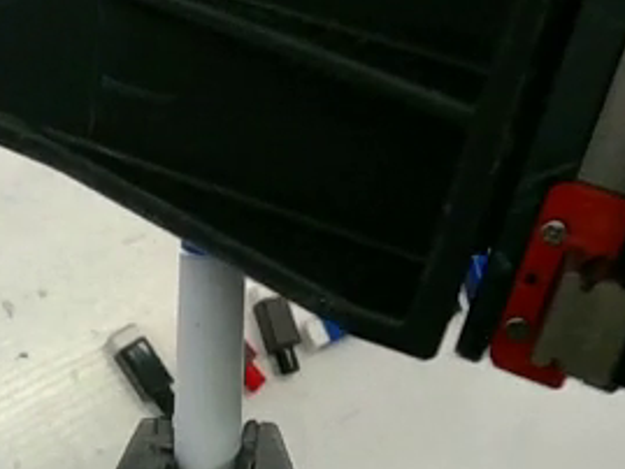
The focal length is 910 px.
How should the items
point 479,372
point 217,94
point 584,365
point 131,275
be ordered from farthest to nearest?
point 479,372 > point 131,275 > point 217,94 > point 584,365

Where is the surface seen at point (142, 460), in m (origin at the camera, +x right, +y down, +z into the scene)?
(-0.023, 0.030, 0.119)

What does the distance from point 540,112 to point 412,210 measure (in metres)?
0.021

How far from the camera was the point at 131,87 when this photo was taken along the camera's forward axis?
0.104 metres

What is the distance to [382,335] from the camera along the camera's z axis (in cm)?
9.1

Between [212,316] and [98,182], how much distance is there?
2.3 centimetres

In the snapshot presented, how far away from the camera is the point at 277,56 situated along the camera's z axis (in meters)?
0.096

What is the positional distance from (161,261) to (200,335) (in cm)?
27.8

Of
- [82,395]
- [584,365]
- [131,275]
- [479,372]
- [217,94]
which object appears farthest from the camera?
[479,372]

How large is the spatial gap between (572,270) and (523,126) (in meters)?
0.013

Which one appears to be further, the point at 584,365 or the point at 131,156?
the point at 131,156

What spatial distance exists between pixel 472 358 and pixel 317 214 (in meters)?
0.024

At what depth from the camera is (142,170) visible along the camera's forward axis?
0.106 m

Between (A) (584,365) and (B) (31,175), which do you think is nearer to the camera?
(A) (584,365)

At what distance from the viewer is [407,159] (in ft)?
0.309

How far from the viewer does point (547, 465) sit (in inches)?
16.99

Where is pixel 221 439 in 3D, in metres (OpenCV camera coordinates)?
(-0.012, 0.027, 0.118)

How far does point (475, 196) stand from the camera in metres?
0.081

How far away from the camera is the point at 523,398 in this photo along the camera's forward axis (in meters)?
0.442

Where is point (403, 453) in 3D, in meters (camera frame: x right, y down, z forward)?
(0.040, 0.098, 0.402)

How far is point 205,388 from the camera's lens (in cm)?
11.8

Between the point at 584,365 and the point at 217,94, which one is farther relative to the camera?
the point at 217,94

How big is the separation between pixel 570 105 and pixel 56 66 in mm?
61
